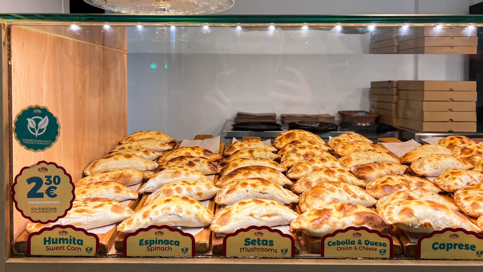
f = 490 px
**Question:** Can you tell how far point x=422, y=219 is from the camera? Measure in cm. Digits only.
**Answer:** 68.5

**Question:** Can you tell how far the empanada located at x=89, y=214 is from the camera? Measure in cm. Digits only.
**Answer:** 70.9

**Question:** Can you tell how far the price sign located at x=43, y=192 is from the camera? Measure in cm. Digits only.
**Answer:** 67.2

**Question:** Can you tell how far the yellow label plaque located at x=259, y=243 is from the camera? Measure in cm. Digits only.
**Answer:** 66.3

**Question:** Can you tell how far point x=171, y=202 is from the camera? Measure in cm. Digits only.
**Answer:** 72.4

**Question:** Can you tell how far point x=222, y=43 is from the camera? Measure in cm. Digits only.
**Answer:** 89.0

